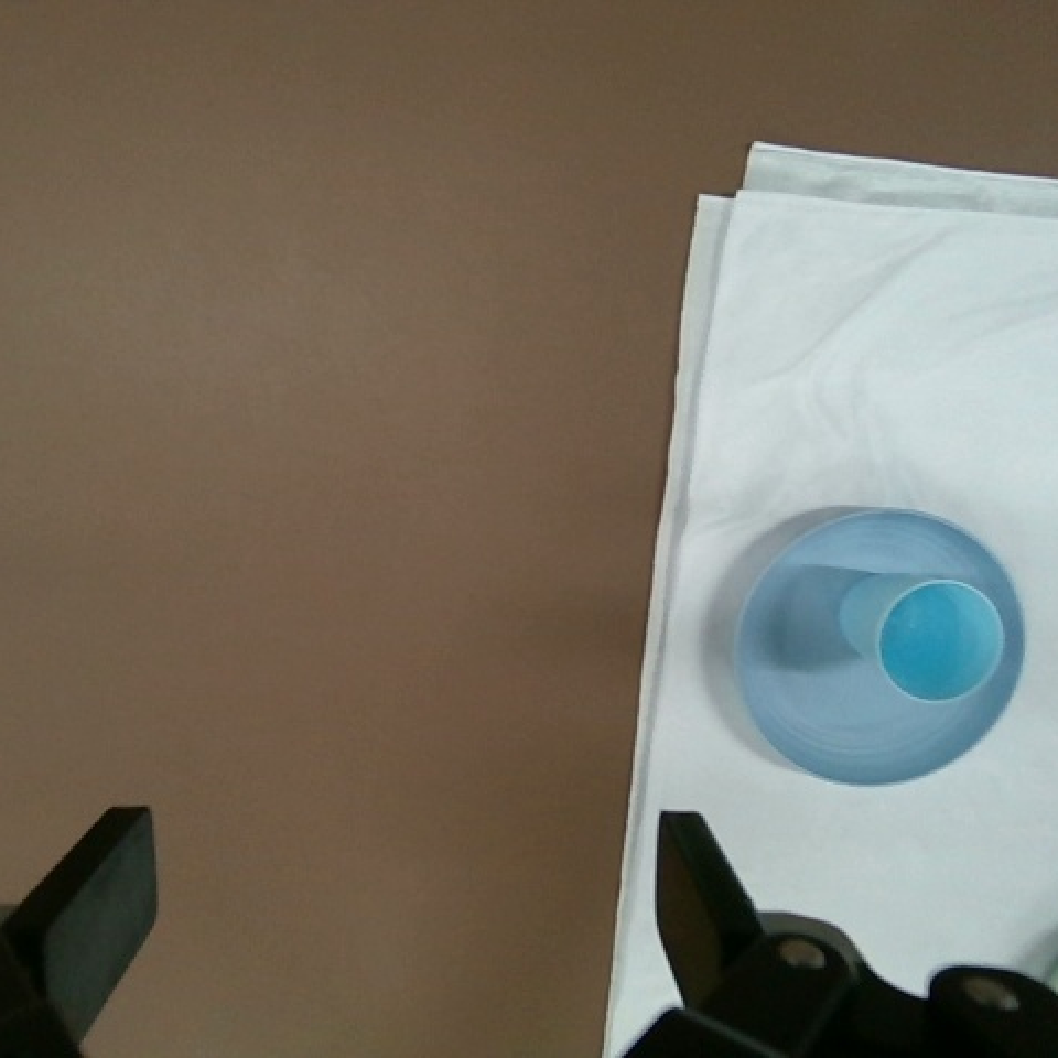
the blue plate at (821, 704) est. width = 200 mm.
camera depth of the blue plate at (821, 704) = 601 mm.
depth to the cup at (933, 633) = 552 mm.
